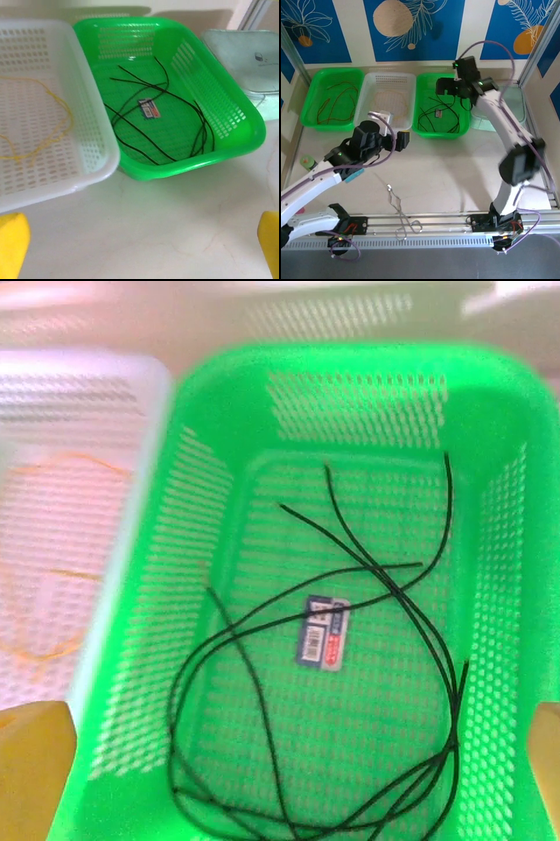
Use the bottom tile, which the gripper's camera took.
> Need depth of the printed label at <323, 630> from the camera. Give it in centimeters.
35.0 cm.
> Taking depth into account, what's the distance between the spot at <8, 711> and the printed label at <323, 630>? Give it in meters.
It comes to 0.277 m.
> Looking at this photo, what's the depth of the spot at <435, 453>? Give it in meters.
The spot at <435, 453> sits about 0.368 m away.
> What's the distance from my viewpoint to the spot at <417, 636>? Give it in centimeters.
The camera is 33.4 cm from the spot at <417, 636>.
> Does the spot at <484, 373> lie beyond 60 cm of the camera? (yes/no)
no
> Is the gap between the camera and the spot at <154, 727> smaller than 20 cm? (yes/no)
no
